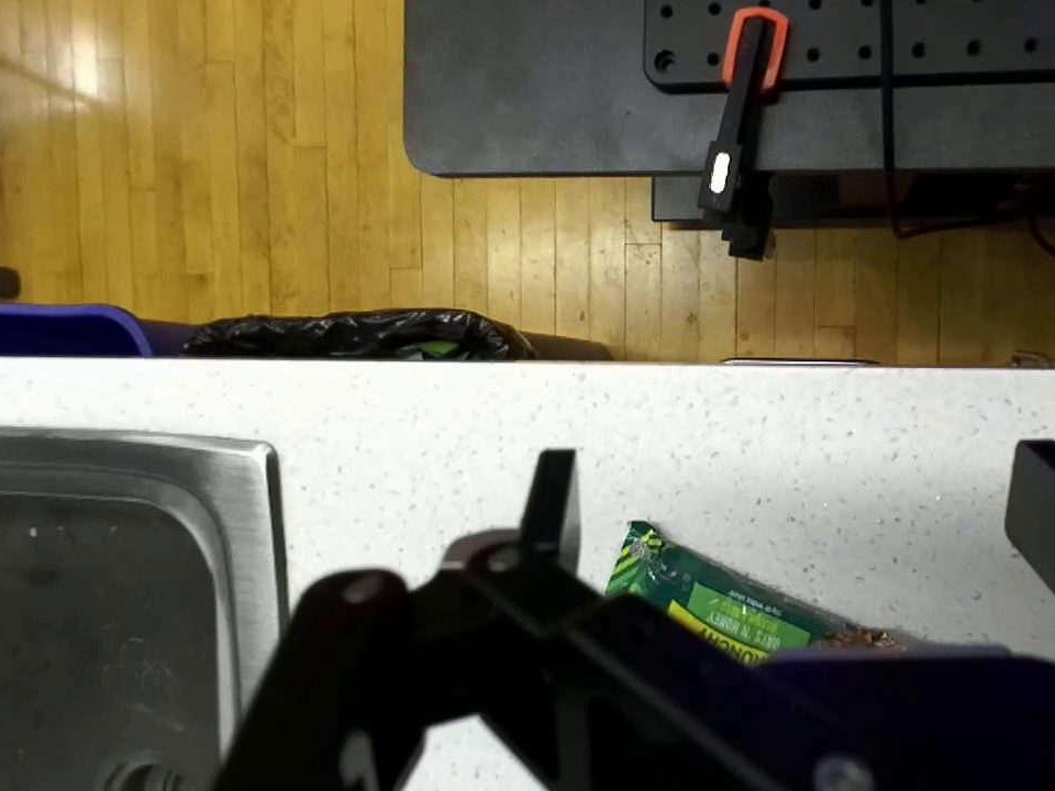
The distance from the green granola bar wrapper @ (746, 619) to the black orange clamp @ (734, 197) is 0.197 m.
